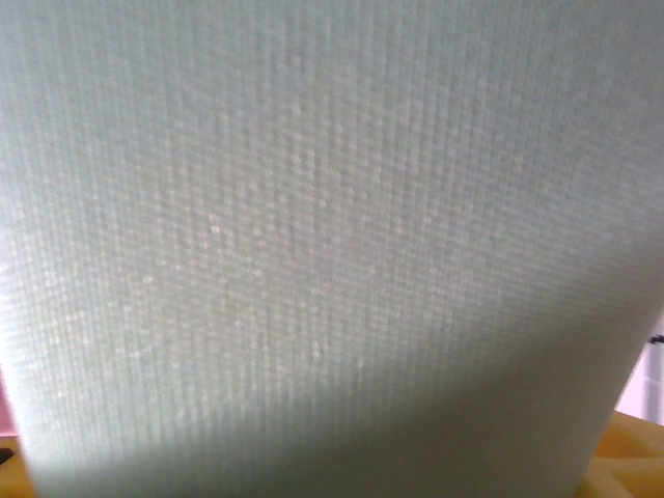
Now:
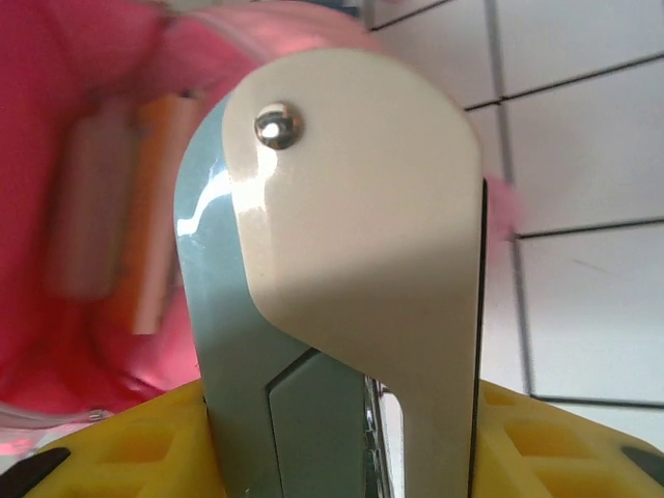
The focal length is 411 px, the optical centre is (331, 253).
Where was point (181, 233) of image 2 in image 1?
moved
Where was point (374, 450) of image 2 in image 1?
moved
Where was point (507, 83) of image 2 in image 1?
out of view
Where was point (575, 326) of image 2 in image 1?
out of view
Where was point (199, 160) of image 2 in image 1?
moved
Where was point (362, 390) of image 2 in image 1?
moved
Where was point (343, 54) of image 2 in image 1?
moved
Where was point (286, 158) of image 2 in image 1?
out of view
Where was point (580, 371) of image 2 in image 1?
out of view
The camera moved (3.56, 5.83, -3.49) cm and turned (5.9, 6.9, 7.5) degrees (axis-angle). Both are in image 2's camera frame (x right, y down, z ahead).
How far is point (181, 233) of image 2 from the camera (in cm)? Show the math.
Match in image 1: it moved, so can't triangulate
Depth by eye: about 6.9 cm
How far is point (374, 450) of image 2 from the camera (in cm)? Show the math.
Match in image 1: it moved, so can't triangulate
Depth by eye: about 7.4 cm
